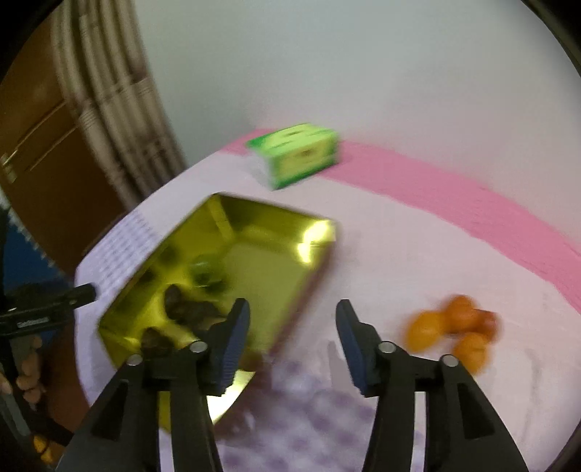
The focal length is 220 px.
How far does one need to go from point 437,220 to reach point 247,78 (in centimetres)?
55.1

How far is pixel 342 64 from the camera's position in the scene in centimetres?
31.3

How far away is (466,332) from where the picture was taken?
14.6cm

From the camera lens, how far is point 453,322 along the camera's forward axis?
153 millimetres

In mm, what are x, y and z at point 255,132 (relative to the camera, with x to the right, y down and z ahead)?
(-97, -309, 550)

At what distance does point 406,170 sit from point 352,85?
0.631 feet

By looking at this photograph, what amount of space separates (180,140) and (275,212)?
38.70 inches

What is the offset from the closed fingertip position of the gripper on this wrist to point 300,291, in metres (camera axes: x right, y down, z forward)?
(0.005, -0.002, 0.040)

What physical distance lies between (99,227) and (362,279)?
4.159 feet

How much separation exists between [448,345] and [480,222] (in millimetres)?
204

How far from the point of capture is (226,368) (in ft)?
0.232

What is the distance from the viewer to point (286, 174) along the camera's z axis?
0.338 metres

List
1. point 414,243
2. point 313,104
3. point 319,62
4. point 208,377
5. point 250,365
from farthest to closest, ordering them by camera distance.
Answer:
point 313,104 > point 319,62 > point 414,243 > point 250,365 > point 208,377

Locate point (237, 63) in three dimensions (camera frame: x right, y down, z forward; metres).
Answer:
(-0.144, -0.483, 0.433)

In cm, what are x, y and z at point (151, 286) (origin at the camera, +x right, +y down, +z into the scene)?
(-16.9, 4.8, 23.0)

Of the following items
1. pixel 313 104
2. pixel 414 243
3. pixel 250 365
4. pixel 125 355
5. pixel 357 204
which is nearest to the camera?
pixel 250 365

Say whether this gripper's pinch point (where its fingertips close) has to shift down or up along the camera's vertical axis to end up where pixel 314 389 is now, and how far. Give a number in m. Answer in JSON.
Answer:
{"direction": "down", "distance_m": 0.082}

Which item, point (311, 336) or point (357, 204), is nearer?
point (311, 336)

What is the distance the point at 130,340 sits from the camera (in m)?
0.200

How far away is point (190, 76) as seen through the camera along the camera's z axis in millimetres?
567

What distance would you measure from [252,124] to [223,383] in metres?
0.657

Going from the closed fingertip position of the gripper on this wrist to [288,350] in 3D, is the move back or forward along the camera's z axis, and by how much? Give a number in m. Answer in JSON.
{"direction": "forward", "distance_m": 0.056}

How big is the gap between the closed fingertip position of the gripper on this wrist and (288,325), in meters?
0.053

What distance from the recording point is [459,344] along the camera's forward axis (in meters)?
0.137

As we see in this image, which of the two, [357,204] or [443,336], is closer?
[443,336]

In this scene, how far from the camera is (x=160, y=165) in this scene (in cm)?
95.0

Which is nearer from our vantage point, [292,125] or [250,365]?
[250,365]
